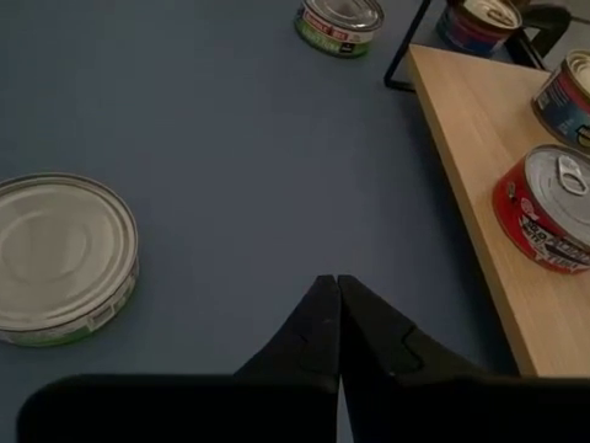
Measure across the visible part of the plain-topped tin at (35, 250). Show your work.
Real span ≈ 8.7 cm
Edges: (35, 175), (35, 346)
Span in pixels = 346 - 175 = 171 px
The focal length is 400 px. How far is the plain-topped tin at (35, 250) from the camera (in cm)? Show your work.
Depth = focal length · real span / span in pixels = 400 · 8.7 / 171 = 20.4 cm
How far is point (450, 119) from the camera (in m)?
0.32
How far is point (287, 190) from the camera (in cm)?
29.1
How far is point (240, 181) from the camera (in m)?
0.28
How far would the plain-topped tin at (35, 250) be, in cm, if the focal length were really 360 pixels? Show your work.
Depth = focal length · real span / span in pixels = 360 · 8.7 / 171 = 18.3 cm
